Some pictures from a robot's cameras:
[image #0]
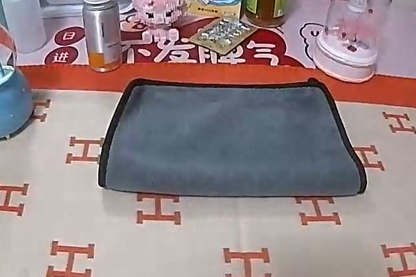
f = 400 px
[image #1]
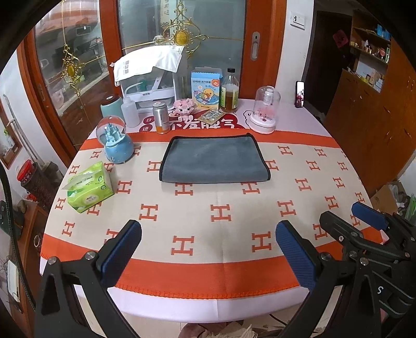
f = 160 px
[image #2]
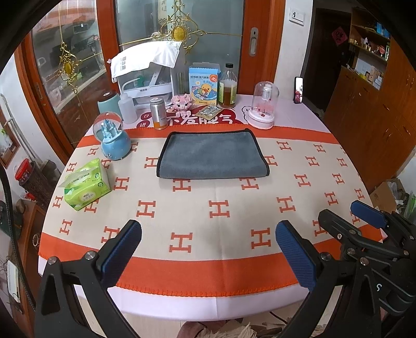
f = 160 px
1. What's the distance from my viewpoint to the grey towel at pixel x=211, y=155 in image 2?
Relative to the camera, the grey towel at pixel x=211, y=155 in image 2 sits at a depth of 44.8 cm.
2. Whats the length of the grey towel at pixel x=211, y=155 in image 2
Lengthwise, the grey towel at pixel x=211, y=155 in image 2 comes in at around 29.5 cm.
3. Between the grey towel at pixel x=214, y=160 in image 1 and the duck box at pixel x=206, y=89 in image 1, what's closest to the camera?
The grey towel at pixel x=214, y=160 in image 1 and the duck box at pixel x=206, y=89 in image 1 differ in depth, and the closer of them is the grey towel.
